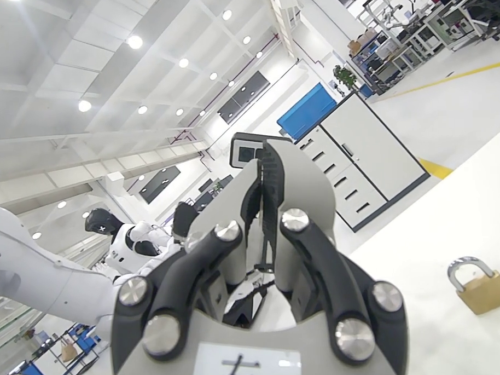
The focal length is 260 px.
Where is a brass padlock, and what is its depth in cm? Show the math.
Pixel: (487, 292)
Endpoints: (462, 299), (494, 270)
Apparent size = √((494 - 462)² + (299 - 270)²) = 43 px
True size ≈ 4.2 cm
Depth = focal length × true size / apparent size = 260 × 4.2 / 43 = 25.4 cm
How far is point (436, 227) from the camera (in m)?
0.406
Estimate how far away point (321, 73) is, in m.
6.678
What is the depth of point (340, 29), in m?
5.632
